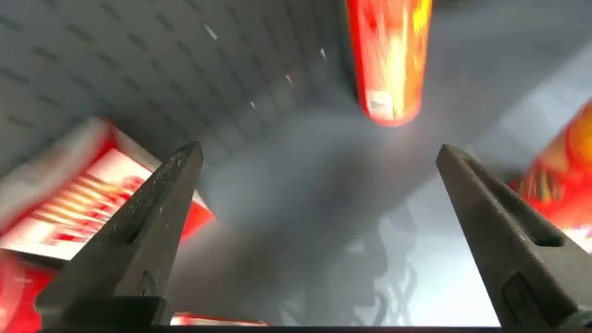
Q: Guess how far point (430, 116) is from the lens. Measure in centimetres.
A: I'd say 32.2 cm.
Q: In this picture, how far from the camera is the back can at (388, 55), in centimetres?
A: It's about 25.3 cm away.
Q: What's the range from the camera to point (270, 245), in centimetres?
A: 29.6 cm, roughly.
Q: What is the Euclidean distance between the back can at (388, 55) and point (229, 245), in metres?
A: roughly 0.232 m
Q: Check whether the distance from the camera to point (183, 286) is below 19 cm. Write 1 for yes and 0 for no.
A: 0
